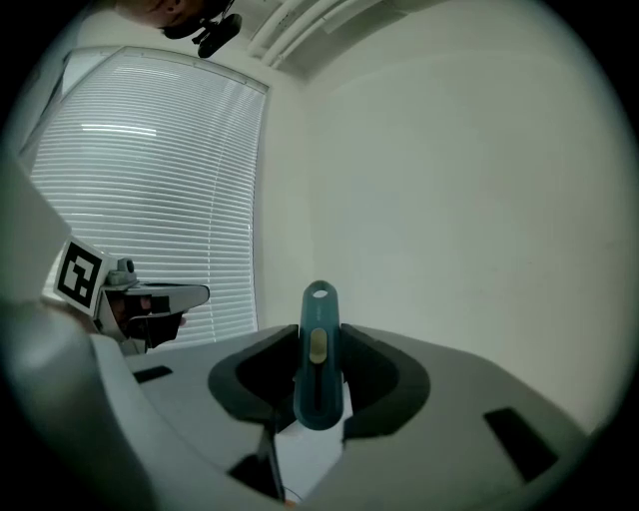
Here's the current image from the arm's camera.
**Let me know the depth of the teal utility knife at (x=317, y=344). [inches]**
About 3.6 inches

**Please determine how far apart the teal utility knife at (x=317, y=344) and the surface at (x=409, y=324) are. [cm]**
About 44.1 centimetres

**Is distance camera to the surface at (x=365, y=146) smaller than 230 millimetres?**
No

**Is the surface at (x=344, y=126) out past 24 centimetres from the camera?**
Yes

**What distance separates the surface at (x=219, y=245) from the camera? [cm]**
About 46.9 centimetres

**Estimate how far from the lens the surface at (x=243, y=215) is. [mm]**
About 537 millimetres

